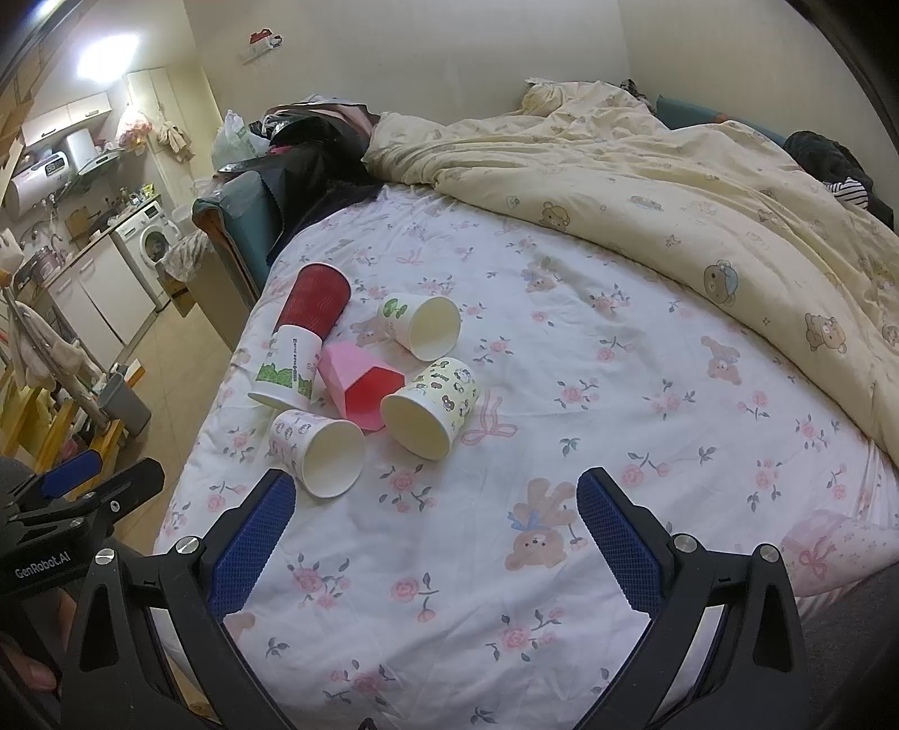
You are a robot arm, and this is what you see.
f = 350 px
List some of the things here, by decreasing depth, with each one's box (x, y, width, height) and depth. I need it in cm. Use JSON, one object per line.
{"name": "white plastic bag", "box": [211, 110, 58, 60], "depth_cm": 85.4}
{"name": "white plastic bag", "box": [190, 177, 32, 21], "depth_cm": 76.3}
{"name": "red paper cup", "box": [275, 262, 76, 79], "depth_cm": 42.8}
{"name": "white paper cup", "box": [378, 293, 83, 68], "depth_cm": 35.7}
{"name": "white paper cup", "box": [248, 325, 75, 86], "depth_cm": 31.4}
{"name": "pink paper cup", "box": [319, 342, 86, 89], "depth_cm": 29.4}
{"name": "white paper cup", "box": [266, 410, 99, 88], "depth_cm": 28.3}
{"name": "white paper cup", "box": [380, 358, 99, 102], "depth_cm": 26.4}

